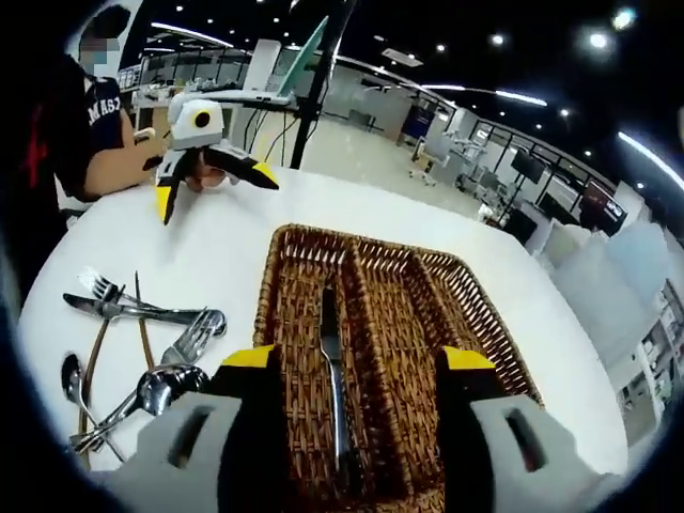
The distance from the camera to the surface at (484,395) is 0.060 metres.
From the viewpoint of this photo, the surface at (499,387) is 0.064 metres away.
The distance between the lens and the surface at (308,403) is 0.139 metres.
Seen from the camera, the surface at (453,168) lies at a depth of 4.052 metres.
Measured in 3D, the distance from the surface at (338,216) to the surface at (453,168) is 4.478 metres.
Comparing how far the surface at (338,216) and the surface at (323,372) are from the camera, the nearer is the surface at (323,372).
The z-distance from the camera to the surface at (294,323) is 0.193 metres.
